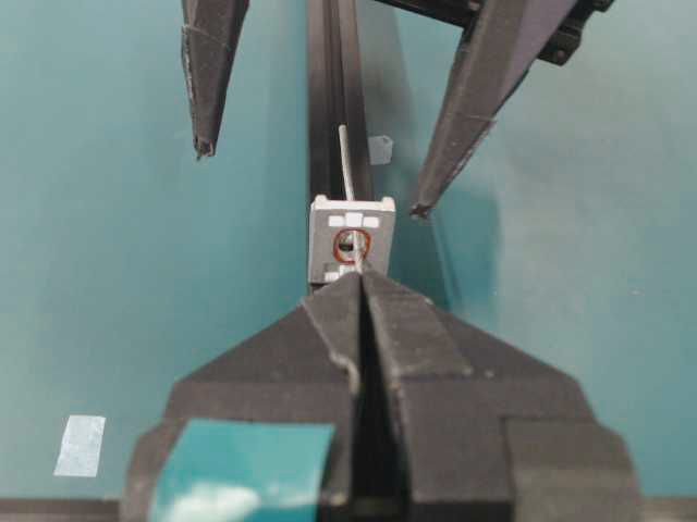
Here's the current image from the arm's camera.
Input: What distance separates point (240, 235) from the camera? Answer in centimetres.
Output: Estimated at 24.3 cm.
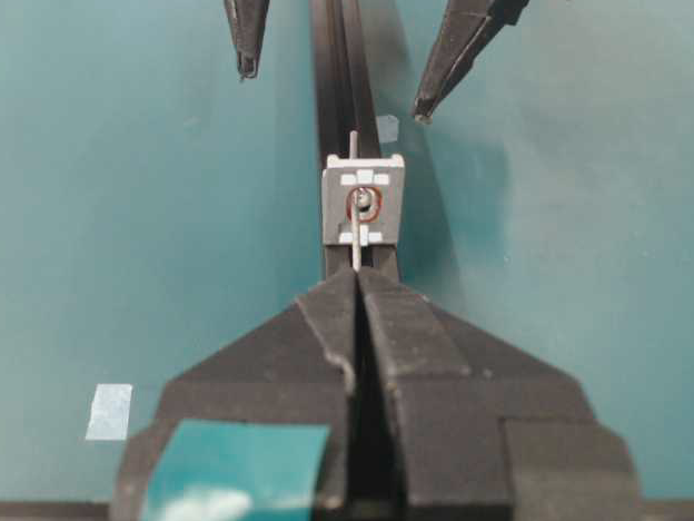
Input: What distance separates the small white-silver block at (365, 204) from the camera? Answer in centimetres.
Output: Estimated at 18.1 cm.
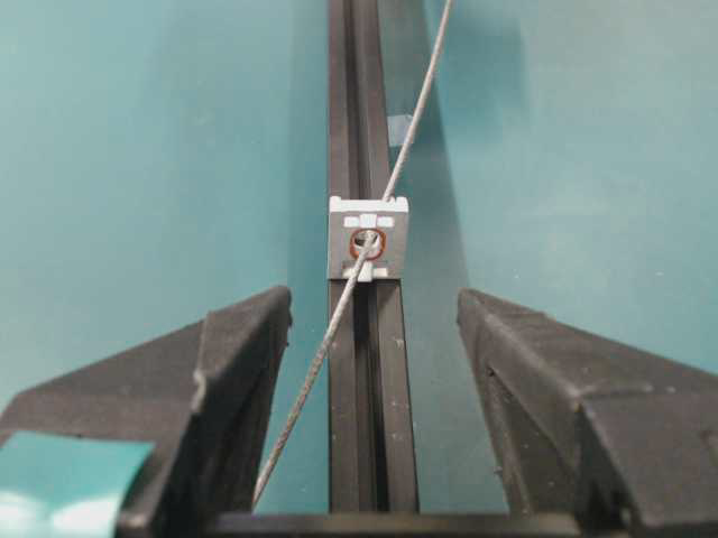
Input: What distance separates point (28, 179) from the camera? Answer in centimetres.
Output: Estimated at 26.2 cm.
